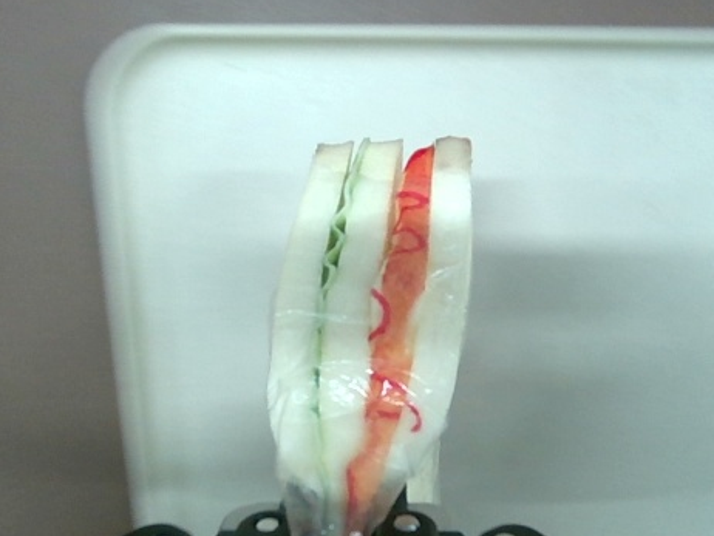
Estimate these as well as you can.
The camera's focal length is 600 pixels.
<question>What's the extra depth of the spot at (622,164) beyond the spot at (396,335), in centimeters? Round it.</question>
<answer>approximately 12 cm</answer>
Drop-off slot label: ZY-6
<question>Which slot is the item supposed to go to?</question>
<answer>slot ZY-6</answer>
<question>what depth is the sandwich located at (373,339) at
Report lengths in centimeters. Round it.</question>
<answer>approximately 13 cm</answer>
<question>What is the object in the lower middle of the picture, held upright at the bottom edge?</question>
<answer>a wrapped sandwich</answer>
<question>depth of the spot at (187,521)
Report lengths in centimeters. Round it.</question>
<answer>approximately 29 cm</answer>
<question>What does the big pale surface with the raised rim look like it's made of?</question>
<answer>It looks like smooth, pale plastic.</answer>
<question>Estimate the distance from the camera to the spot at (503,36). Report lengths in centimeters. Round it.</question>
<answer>approximately 24 cm</answer>
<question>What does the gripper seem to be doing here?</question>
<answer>picking up or placing packaged food</answer>
